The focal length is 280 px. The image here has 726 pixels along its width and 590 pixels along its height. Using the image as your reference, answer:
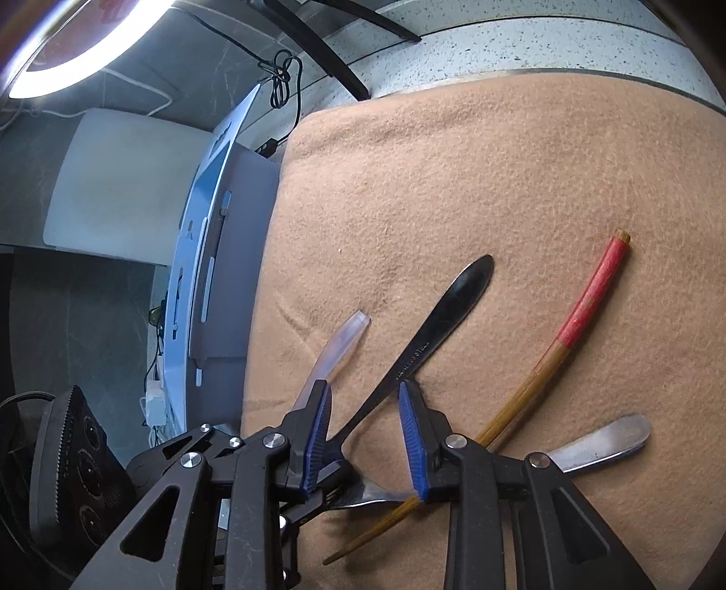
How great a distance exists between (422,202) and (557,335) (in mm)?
82

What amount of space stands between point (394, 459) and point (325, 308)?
0.088 m

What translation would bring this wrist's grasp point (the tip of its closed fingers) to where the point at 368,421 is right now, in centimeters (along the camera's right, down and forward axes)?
(0.1, 1.6, 0.3)

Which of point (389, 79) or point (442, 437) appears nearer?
point (442, 437)

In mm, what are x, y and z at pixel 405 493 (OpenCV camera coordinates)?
(19, 84, 113)

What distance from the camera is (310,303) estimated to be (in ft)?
0.537

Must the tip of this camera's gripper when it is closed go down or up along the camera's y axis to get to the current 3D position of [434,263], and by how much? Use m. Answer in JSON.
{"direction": "up", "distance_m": 0.059}

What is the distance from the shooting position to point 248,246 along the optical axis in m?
0.211

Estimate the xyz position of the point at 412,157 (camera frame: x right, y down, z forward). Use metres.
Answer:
(0.024, -0.081, 0.126)

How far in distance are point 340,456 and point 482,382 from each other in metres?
0.088

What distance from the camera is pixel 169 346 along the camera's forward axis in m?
0.304

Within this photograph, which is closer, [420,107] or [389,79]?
[420,107]

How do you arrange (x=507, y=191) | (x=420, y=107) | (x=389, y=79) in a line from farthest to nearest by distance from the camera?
(x=389, y=79)
(x=420, y=107)
(x=507, y=191)

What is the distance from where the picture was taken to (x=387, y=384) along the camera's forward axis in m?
0.125

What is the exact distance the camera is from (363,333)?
5.42 inches

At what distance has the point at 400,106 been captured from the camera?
0.127 meters

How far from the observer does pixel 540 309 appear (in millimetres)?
87

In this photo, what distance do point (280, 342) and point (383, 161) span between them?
0.129 m

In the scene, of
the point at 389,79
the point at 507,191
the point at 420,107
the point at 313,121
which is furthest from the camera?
the point at 389,79

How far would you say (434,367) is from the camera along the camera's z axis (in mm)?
112

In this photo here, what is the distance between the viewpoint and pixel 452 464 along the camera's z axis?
0.071 metres

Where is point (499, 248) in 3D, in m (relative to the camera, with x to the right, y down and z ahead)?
(0.052, -0.026, 0.098)

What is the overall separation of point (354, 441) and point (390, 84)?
289 mm

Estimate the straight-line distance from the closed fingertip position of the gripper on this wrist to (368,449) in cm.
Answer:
3.1

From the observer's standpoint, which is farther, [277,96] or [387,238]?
[277,96]

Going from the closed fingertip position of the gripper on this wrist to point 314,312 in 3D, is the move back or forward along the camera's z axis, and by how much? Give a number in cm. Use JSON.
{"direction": "forward", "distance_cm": 3.2}

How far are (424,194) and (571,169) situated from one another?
0.069 meters
